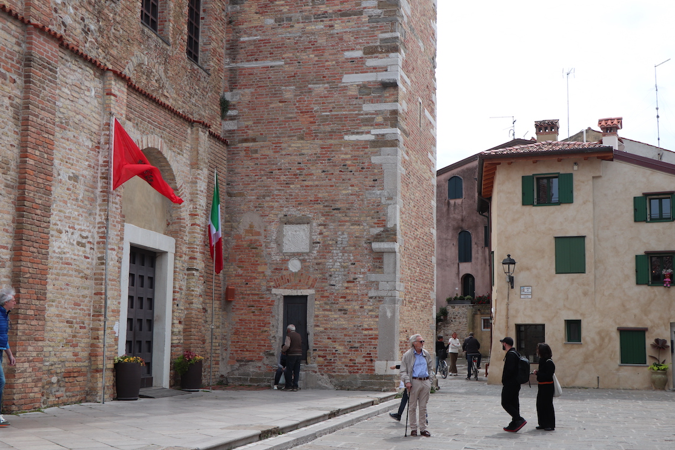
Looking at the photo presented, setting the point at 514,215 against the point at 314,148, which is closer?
the point at 314,148

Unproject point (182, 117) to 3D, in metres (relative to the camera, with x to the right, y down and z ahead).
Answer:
(-3.23, -2.24, 14.74)

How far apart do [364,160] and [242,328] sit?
4.70 meters

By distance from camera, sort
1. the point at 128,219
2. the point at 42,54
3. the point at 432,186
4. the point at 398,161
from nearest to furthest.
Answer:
the point at 42,54 < the point at 128,219 < the point at 398,161 < the point at 432,186

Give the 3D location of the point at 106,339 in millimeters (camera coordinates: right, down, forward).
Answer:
(-3796, 1881, 11627)

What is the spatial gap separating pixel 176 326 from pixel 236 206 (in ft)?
11.0

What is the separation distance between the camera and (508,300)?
21.4m

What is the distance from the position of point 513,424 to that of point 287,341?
6.07m

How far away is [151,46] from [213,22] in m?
3.11

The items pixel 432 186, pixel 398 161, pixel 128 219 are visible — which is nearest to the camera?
pixel 128 219

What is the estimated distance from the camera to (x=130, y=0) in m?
13.1

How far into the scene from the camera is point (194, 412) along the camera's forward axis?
34.0ft

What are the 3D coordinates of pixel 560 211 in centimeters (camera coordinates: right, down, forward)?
(673, -40, 2134)

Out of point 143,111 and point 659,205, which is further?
point 659,205

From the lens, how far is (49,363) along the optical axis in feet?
34.4

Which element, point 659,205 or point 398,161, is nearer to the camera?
point 398,161

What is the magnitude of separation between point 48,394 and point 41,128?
3.91m

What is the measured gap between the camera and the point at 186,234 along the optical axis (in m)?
15.0

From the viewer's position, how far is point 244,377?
15.9m

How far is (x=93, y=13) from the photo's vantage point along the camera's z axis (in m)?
11.9

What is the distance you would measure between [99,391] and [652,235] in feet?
52.8

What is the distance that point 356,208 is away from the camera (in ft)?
51.7

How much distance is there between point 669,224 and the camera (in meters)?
20.5
